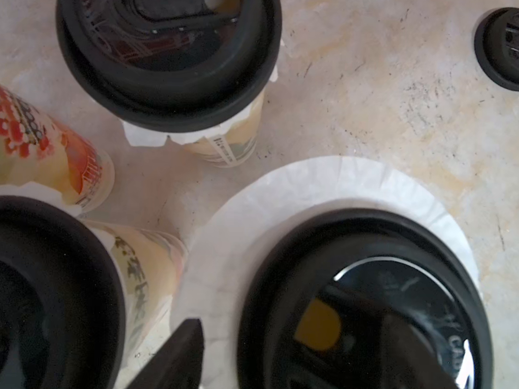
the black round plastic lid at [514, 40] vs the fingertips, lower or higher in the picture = Higher.
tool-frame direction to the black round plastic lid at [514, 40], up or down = Up.
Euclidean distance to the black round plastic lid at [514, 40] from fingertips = 369 mm.
